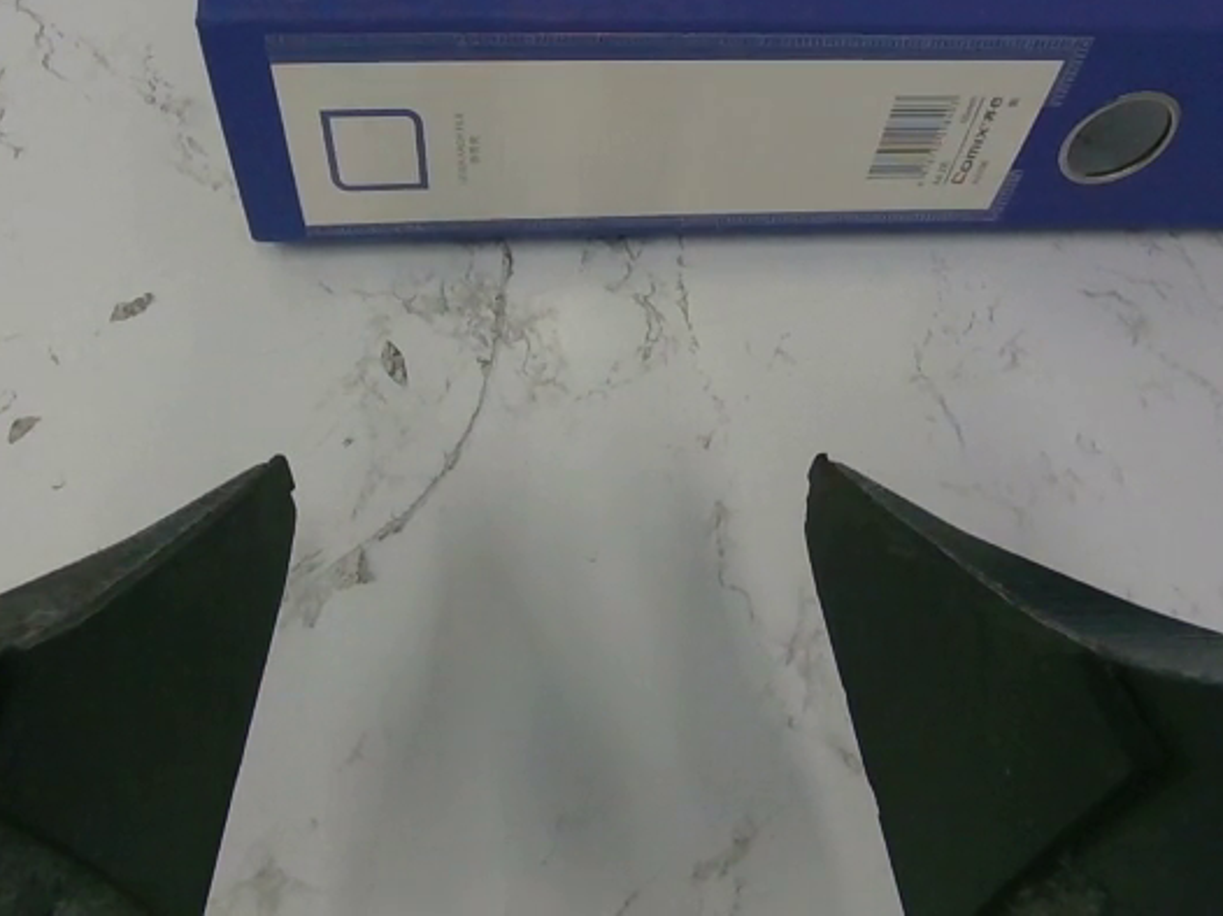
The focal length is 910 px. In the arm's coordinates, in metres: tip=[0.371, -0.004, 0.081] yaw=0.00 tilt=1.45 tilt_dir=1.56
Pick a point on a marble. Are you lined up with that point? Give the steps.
Marble: pixel (552, 696)
Going straight down, the gripper lands at: (537, 618)
Offset right in the picture ≈ 0.003 m
Offset up in the picture ≈ -0.017 m
Picture right, in the arm's axes = (cos(yaw), sin(yaw)) = (cos(0.00), sin(0.00)) = (1.000, 0.000)
Picture up, in the arm's axes = (-sin(yaw), cos(yaw)) = (0.000, 1.000)
Move = offset right × picture right + offset up × picture up = 0.003 × (1.000, 0.000) + (-0.017) × (0.000, 1.000) = (0.003, -0.017) m
New position = tip + move = (0.371, -0.004) + (0.003, -0.017) = (0.374, -0.021) m
Length of the move = √(0.003² + (-0.017)²) = 0.017 m
Lined up (within 0.02 m)? 0.017 < 0.02, so yes
